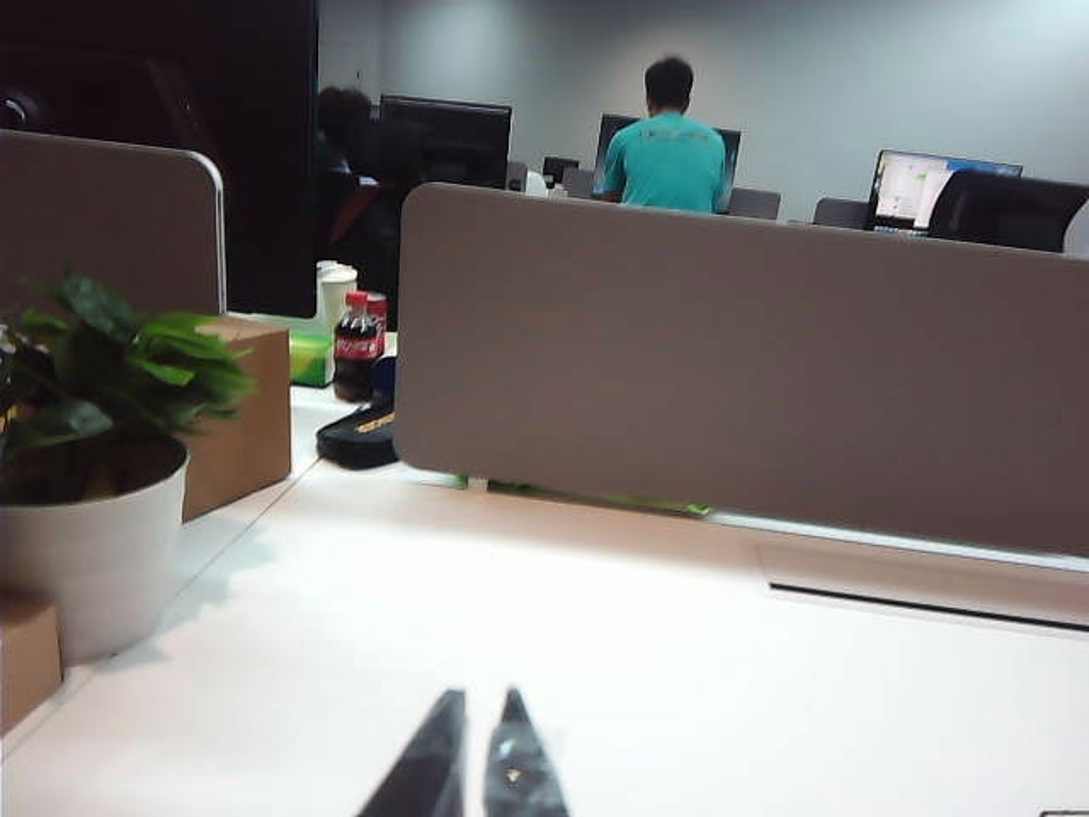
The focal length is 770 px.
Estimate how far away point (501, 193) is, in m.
0.801
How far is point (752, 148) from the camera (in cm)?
468.6
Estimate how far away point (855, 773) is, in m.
0.534
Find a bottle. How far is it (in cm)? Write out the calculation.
Location: (358, 349)
Endpoints: (334, 347), (378, 347)
Apparent size = 378 - 334 = 44 px
Actual size: about 6.5 cm
Distance from the camera = focal length * actual size / apparent size = 770 * 6.5 / 44 = 113.8 cm
